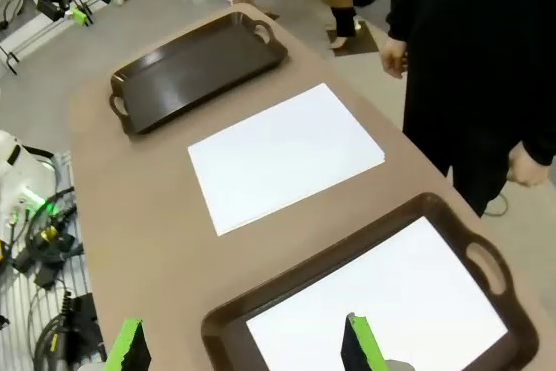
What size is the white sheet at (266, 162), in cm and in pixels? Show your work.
Real size ≈ 30.1 cm
Endpoints: (203, 192), (356, 121)
Apparent size = √((356 - 203)² + (192 - 121)²) = 169 px
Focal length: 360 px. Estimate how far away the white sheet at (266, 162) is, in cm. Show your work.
Distance from the camera = focal length × real size / apparent size = 360 × 30.1 / 169 = 64.1 cm
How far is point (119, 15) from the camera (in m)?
3.327
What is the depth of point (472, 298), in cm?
41.3
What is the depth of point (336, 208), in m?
0.538
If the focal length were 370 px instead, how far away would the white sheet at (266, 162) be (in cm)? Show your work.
Distance from the camera = focal length × real size / apparent size = 370 × 30.1 / 169 = 65.9 cm
